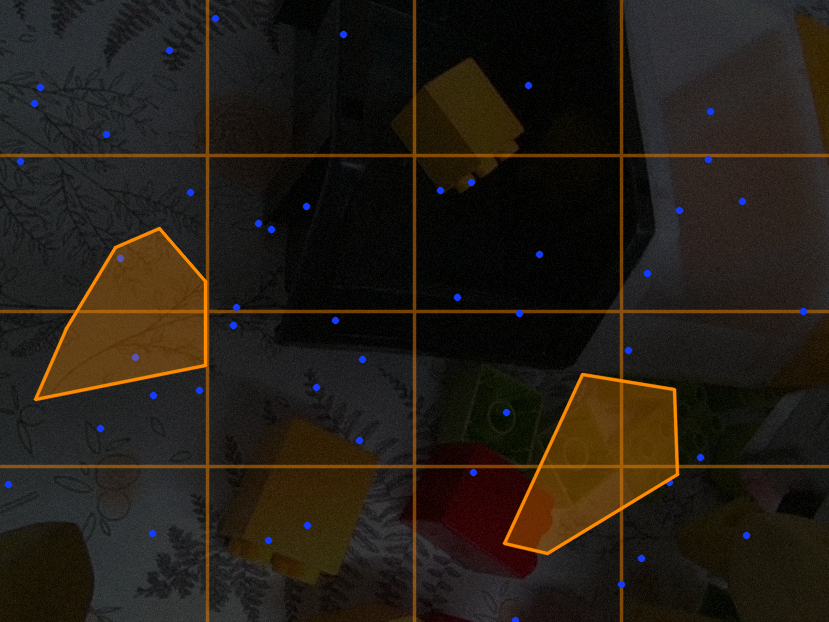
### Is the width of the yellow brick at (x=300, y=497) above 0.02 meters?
yes

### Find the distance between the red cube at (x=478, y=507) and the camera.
about 0.220 meters

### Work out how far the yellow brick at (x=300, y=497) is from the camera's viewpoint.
about 0.193 meters

